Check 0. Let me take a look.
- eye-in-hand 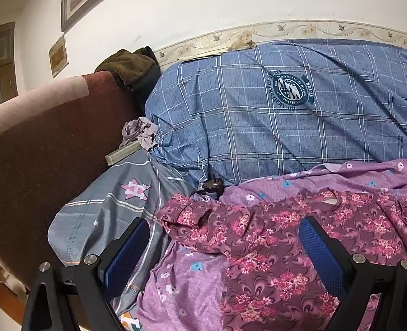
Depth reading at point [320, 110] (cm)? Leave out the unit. 47.8
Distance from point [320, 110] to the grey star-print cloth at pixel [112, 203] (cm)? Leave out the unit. 61.9
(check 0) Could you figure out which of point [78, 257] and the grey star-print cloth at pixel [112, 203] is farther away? grey star-print cloth at pixel [112, 203]
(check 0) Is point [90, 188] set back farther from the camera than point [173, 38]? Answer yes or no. No
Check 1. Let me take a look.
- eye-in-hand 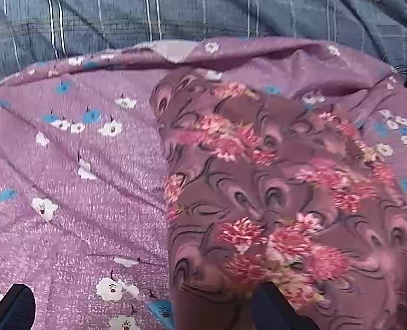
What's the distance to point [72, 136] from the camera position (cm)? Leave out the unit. 28.0
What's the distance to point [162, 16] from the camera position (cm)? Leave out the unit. 39.8
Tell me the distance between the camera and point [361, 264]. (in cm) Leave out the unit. 16.0
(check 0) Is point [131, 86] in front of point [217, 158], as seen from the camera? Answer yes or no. No
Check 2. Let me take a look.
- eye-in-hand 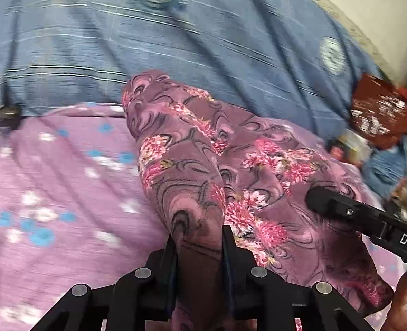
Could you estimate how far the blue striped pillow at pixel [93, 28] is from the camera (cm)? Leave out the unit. 29.4
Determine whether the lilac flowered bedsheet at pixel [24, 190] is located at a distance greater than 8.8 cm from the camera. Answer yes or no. Yes
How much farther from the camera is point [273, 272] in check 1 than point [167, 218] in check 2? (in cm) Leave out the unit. 4.4
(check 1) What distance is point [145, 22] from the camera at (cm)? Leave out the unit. 39.6
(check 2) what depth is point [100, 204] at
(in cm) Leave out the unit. 23.6
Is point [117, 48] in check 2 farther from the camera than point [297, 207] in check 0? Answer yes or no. No
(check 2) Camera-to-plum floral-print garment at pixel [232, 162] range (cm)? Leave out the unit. 20.6
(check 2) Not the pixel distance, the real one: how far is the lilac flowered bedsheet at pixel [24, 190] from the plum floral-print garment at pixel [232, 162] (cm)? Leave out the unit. 26.1
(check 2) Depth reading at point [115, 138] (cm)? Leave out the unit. 32.8
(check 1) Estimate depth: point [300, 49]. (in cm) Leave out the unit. 38.8
